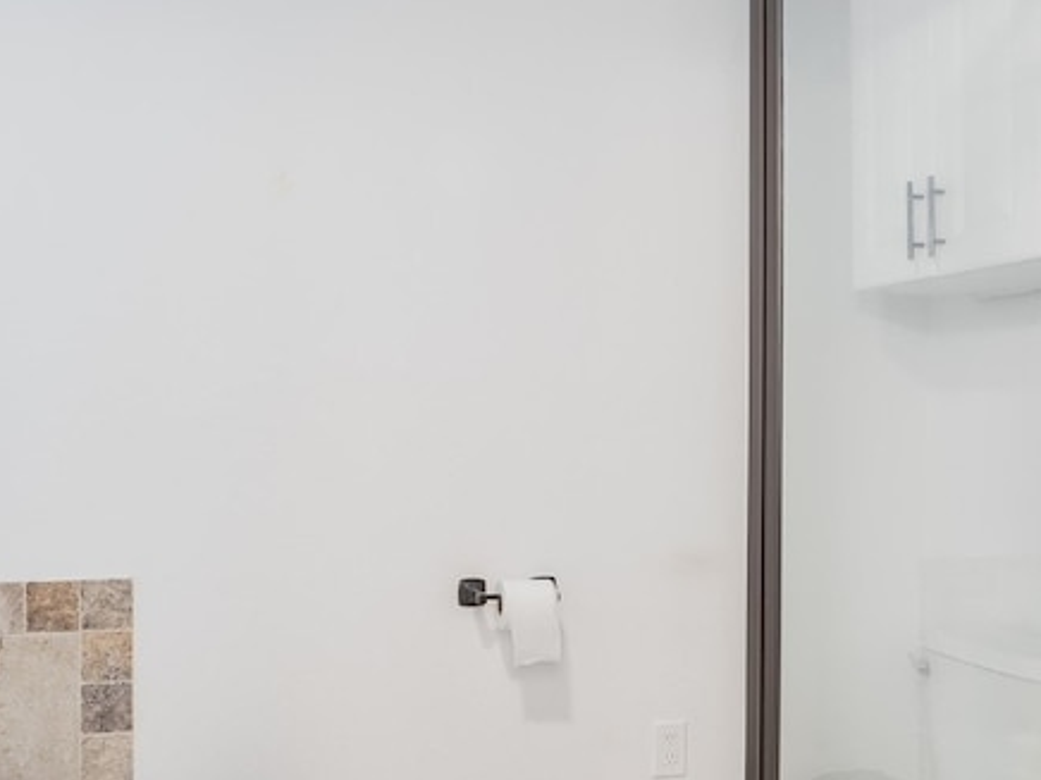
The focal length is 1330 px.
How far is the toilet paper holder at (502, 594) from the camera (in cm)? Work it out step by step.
Opposite edges: (455, 596), (560, 594)
Real size ≈ 21.8 cm
Apparent size = √((560 - 455)² + (596 - 594)²) = 105 px
Depth = focal length × real size / apparent size = 1330 × 21.8 / 105 = 276.1 cm
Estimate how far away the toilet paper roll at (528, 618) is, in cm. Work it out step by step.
Opposite edges: (529, 578), (535, 668)
Real size ≈ 18.7 cm
Apparent size = √((535 - 529)² + (668 - 578)²) = 90 px
Depth = focal length × real size / apparent size = 1330 × 18.7 / 90 = 276.3 cm
